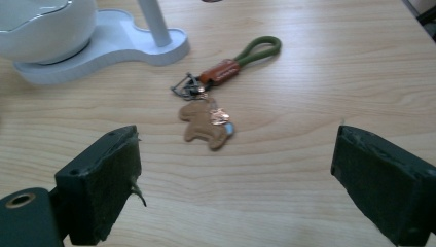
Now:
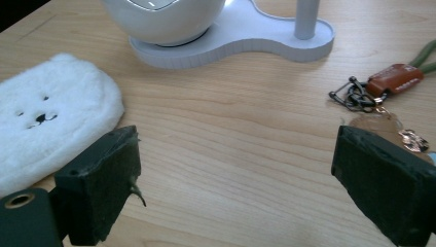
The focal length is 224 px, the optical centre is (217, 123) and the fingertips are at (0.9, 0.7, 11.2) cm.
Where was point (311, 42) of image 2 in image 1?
[166, 48]
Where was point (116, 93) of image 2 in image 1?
out of view
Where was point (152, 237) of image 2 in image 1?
out of view
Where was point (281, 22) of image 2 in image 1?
[147, 33]
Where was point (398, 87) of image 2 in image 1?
[219, 77]
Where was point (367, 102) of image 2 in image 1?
[196, 91]
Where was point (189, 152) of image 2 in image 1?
[46, 154]
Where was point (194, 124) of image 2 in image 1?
[57, 129]
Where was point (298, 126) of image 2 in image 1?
[142, 118]
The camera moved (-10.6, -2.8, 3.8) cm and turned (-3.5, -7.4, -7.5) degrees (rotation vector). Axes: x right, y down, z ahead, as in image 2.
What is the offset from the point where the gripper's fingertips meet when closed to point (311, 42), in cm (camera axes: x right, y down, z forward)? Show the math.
Same point in image 1: (166, 48)
Lens distortion: small
With the camera's turn undone = (166, 48) rotated by (3.5, 7.4, 7.5) degrees = (206, 30)
Disparity in x = 206 − 311 = -105 px
Pixels from centre = 206 − 217 = -11 px
Depth = (focal length × move right − pixels from centre × move ahead) / disparity = (224 × (-10.6) − (-11) × 3.8) / (-105) = (-2374.4 − (-41.8)) / (-105) = -2332.6 / (-105) = 22.2 cm
Right of the camera = (x − centre x) × depth / focal length = (311 − 217) × 22.2 / 224 = 9.3 cm
Down from the camera = (y − centre y) × depth / focal length = (42 − 123) × 22.2 / 224 = -8.0 cm
Offset = (right, down, depth) − fingertips = (9.3, -8.0, 22.2) − (0.9, 0.7, 11.2) = (8.4, -8.7, 11.0) cm
Would closing now pinch that exact spot? no
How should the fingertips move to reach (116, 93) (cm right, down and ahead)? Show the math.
Same point in image 1: out of view, so can't triangulate
Estimated depth ≈ 21.5 cm
Right of the camera = (x − centre x) × depth / focal length = (116 − 217) × 21.5 / 224 = -9.7 cm
Down from the camera = (y − centre y) × depth / focal length = (93 − 123) × 21.5 / 224 = -2.9 cm
Offset = (right, down, depth) − fingertips = (-9.7, -2.9, 21.5) − (0.9, 0.7, 11.2) = (-10.6, -3.6, 10.3) cm
Would closing now pinch that exact spot? no
